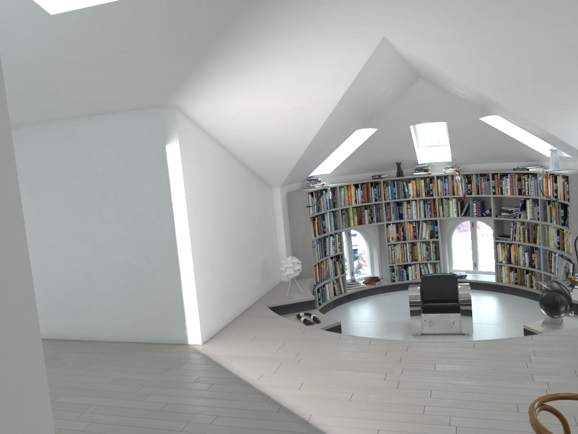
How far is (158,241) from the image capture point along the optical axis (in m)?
5.84

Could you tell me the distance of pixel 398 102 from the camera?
25.6 feet

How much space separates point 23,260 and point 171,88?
2849 mm

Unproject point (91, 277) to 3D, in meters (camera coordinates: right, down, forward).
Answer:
(-2.31, 0.70, 6.21)

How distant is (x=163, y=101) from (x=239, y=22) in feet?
5.48

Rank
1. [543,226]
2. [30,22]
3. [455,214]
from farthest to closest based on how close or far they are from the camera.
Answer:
[455,214] → [543,226] → [30,22]

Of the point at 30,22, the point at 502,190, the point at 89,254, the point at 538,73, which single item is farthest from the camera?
the point at 502,190

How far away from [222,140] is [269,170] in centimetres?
114

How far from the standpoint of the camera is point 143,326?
608 centimetres

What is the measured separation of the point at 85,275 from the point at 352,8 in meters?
4.33

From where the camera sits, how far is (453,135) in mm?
8589

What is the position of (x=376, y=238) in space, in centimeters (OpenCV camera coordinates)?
(162, 40, 982)

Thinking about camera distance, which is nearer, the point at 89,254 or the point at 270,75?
the point at 270,75

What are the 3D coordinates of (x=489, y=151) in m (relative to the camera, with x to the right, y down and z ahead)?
(3.30, -1.08, 8.73)

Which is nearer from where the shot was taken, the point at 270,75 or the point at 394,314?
the point at 270,75

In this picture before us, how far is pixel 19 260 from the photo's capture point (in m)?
2.75

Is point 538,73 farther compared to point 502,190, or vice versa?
point 502,190

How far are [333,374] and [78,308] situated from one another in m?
3.31

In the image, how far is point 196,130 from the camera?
19.5 feet

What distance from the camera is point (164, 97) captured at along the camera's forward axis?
5373mm

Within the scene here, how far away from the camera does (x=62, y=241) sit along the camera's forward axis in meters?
6.27

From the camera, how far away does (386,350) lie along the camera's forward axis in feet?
17.1

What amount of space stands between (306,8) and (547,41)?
76.9 inches
